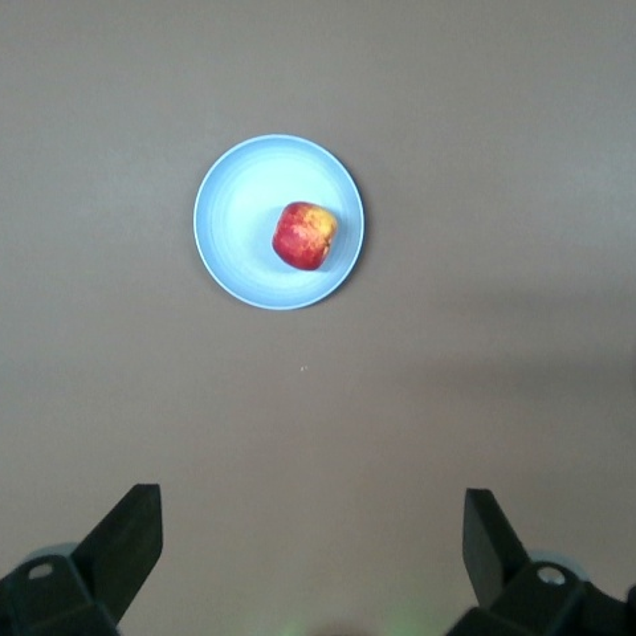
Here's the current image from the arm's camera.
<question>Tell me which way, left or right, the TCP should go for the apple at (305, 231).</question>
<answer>Easy: left.</answer>
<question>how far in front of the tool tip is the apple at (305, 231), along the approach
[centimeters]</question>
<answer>About 39.5 cm.</answer>
